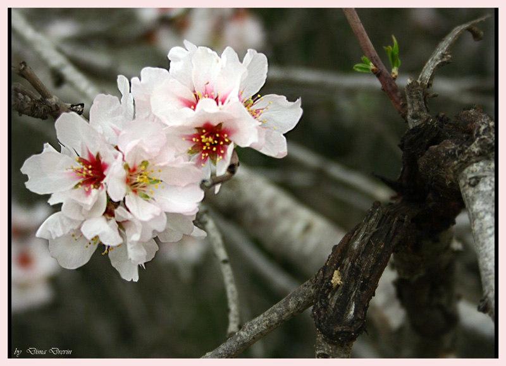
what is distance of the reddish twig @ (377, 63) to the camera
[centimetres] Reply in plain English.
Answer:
The reddish twig @ (377, 63) has a depth from the camera of 27.5 centimetres.
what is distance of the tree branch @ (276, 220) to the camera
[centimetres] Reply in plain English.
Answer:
The tree branch @ (276, 220) has a depth from the camera of 43.2 centimetres.
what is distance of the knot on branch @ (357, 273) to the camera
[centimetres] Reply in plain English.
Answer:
The knot on branch @ (357, 273) has a depth from the camera of 25.4 centimetres.
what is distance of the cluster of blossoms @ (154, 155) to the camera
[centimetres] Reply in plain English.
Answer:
The cluster of blossoms @ (154, 155) has a depth from the camera of 24.3 centimetres.
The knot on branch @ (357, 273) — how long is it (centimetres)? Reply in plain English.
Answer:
The span of the knot on branch @ (357, 273) along its longest direction is 5.5 centimetres.
